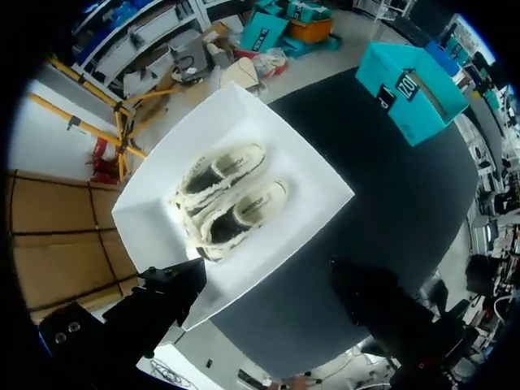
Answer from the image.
the on-screen vertical direction for getting the white shoebox to the shoe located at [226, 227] is down
Sliding the black tongue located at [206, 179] over to the white shoebox would move it in the image in this vertical direction: up.
